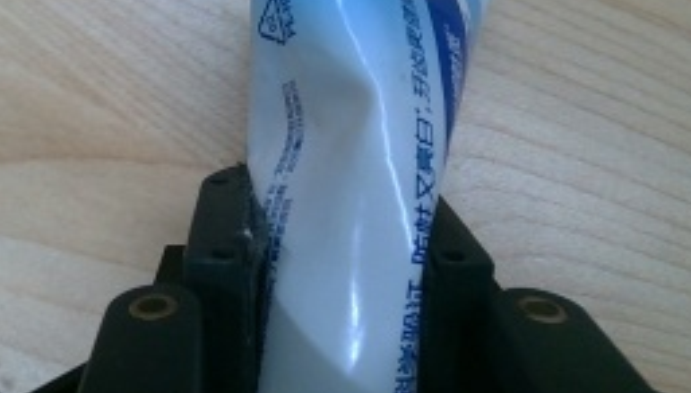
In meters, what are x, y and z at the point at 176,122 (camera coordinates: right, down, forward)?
(-0.034, -0.015, 0.115)

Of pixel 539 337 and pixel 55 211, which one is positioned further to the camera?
pixel 55 211

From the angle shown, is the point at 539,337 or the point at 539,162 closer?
the point at 539,337

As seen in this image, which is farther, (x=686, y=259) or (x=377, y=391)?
(x=686, y=259)

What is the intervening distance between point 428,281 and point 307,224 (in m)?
0.018

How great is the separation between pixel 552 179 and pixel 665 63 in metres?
0.037

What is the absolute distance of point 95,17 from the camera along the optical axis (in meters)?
0.115

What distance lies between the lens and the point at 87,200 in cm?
10.9

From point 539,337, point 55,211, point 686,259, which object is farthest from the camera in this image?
point 686,259

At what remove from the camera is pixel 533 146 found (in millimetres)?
127

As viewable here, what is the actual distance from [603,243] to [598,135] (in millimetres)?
22

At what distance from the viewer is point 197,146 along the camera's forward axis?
0.376 feet

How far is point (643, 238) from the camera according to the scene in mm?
128

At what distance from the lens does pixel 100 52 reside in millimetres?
114

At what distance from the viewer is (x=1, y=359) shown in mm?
103

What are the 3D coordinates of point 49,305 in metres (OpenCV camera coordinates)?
(-0.057, 0.021, 0.106)

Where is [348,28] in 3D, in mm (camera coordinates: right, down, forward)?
(0, -20, 71)

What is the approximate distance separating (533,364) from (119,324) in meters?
0.047

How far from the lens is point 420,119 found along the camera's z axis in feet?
0.241

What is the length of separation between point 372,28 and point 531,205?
6.7cm

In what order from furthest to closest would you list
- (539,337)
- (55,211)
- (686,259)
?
(686,259)
(55,211)
(539,337)

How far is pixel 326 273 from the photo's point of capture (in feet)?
0.247
